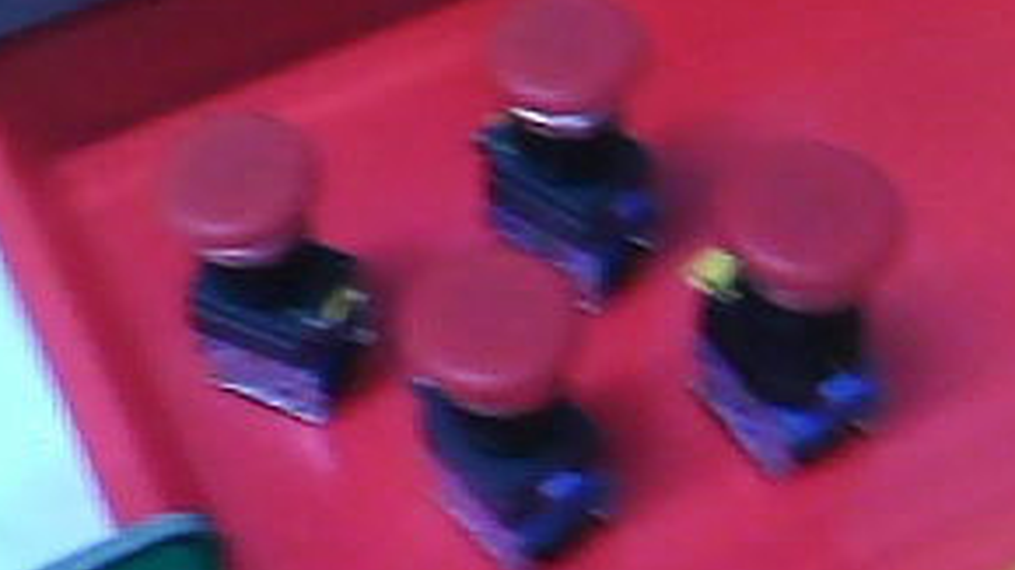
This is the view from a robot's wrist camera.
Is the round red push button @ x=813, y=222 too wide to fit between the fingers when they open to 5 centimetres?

No.

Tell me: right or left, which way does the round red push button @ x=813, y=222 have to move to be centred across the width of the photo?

Left.

